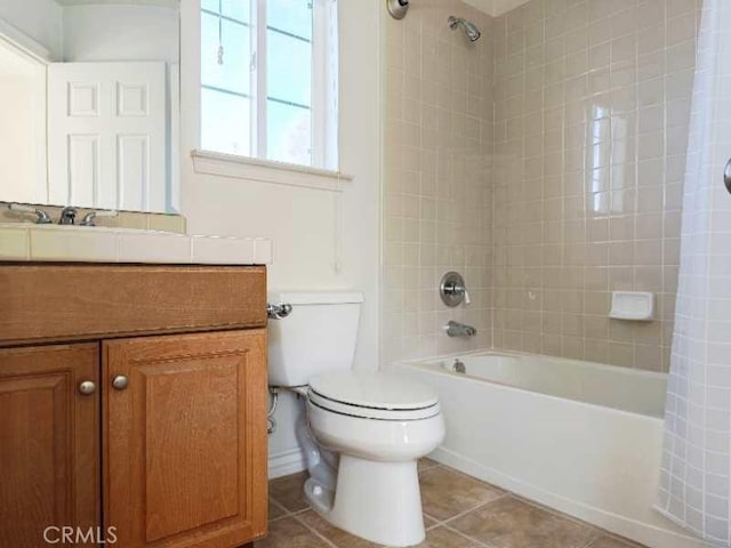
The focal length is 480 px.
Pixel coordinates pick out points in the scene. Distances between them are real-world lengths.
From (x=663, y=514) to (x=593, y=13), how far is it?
210 centimetres

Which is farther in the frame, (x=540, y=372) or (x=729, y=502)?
(x=540, y=372)

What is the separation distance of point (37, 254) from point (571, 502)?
5.48 ft

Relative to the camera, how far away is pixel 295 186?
1937 millimetres

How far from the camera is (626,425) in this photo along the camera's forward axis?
4.79 feet

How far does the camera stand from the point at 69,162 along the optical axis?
1441 millimetres

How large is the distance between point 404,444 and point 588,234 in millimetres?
1454

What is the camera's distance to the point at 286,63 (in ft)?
6.70

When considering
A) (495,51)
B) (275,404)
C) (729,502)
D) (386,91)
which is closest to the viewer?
(729,502)

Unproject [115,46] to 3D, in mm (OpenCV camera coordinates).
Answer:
(-796, -727, 1525)

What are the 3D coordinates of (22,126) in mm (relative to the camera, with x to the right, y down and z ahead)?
(-982, -423, 1368)

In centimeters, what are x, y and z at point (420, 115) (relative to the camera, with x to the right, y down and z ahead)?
(27, -77, 231)

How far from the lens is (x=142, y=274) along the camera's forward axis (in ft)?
3.29

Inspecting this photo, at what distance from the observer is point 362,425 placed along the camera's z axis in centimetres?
137

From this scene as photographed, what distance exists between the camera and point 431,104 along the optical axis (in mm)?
2352

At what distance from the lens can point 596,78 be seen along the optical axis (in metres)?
2.21

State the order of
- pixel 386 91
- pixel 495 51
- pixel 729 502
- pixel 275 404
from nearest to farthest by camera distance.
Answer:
1. pixel 729 502
2. pixel 275 404
3. pixel 386 91
4. pixel 495 51

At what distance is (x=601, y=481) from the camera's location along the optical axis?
1512 mm

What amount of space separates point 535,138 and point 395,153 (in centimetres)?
78

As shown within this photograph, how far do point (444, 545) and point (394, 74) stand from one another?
1.90 m

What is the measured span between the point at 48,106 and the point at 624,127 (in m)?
2.19

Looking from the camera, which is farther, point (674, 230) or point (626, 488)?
point (674, 230)

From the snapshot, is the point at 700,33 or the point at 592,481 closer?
the point at 700,33
